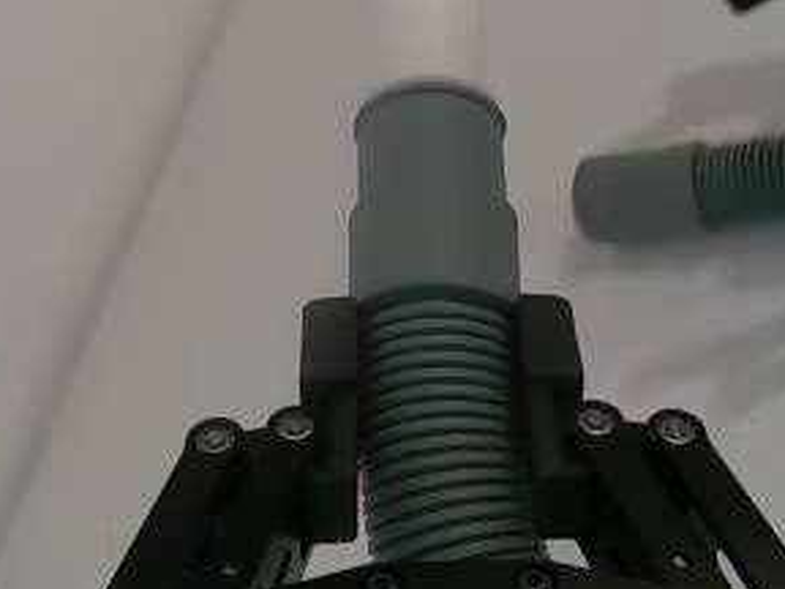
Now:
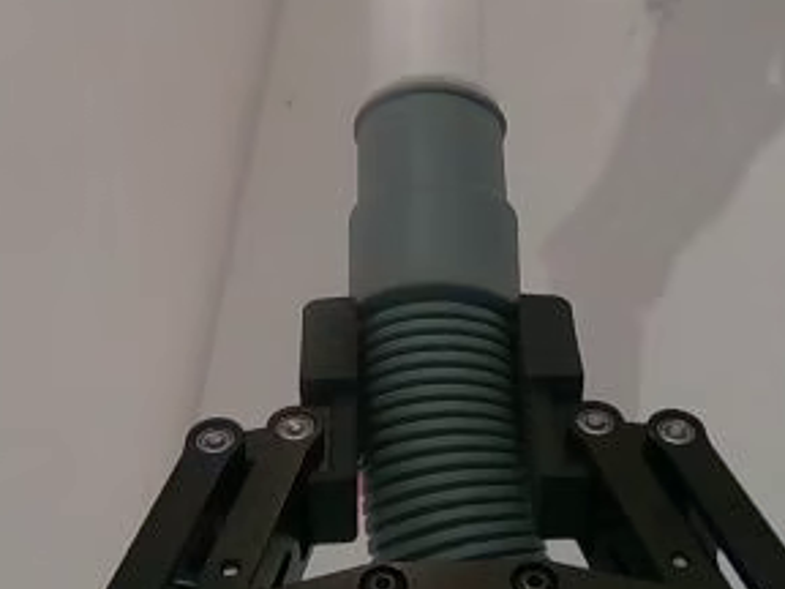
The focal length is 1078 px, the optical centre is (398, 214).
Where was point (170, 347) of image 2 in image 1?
[154, 123]
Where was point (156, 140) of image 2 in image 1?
out of view
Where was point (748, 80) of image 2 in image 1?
out of view
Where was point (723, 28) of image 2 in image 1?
out of view
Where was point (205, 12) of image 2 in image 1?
out of view
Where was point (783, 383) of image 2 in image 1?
out of view
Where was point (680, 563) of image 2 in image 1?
on the gripper
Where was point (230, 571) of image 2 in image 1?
on the gripper
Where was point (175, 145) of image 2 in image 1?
out of view
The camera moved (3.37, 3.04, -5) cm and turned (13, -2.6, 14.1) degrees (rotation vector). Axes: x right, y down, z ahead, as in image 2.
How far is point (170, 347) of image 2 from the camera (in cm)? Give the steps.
Match in image 1: (154, 123)
Lens distortion: small
Corrected for the turn = (154, 123) rotated by (-13, 2.6, -14.1) degrees = (217, 423)
Disparity in y = 423 - 347 = 76 px
Pixels from centre = 423 - 214 = 209 px
Depth = (focal length * move down - pixels from centre * move ahead) / disparity = (1078 * 3.04 - 209 * (-5)) / 76 = (3277.12 - (-1045)) / 76 = 4322.12 / 76 = 56.9 cm
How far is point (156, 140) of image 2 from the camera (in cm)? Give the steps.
Match in image 1: out of view, so can't triangulate
Estimated depth ~ 63.1 cm
